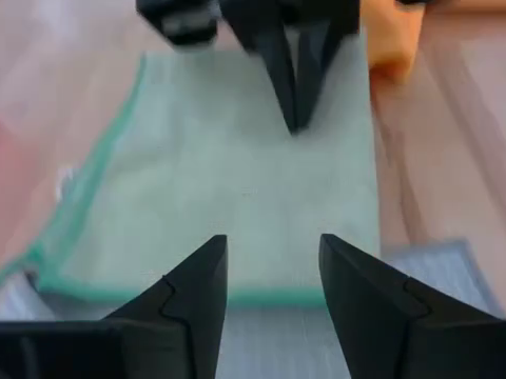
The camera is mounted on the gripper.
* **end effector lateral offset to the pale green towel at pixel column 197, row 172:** 41 millimetres to the left.
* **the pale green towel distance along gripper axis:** 117 millimetres.
